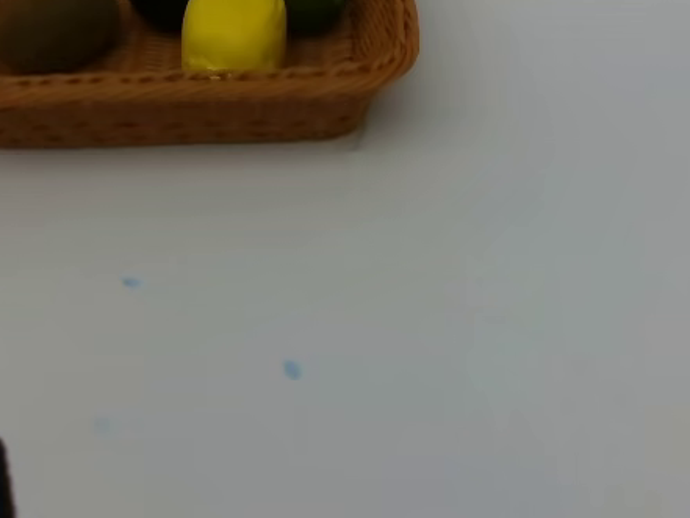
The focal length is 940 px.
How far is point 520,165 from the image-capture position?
53.3 centimetres

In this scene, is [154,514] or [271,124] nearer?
[154,514]

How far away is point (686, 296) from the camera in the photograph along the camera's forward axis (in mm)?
467

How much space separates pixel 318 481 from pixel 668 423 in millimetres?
156

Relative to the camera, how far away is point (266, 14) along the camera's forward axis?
0.520m

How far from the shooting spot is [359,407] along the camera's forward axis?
0.425 m

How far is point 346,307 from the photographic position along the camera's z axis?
46.4 cm

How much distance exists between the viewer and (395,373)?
0.438 metres

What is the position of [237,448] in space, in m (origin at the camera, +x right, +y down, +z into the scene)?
(-0.047, 0.082, 0.412)

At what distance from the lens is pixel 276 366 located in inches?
17.34

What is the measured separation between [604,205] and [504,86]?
4.41 inches

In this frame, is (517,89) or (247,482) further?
(517,89)

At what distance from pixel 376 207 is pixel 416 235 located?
1.17 inches

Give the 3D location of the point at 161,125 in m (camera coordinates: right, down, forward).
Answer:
(-0.101, -0.073, 0.519)

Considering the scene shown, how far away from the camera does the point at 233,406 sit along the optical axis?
42.6cm

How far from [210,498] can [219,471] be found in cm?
1.3

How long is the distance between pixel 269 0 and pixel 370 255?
15.8 centimetres

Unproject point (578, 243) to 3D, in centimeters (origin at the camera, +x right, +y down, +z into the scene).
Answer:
(12.1, -0.8, 49.2)

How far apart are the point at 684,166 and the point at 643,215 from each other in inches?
1.92

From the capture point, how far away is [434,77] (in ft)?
1.923

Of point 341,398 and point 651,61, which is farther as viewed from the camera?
point 651,61
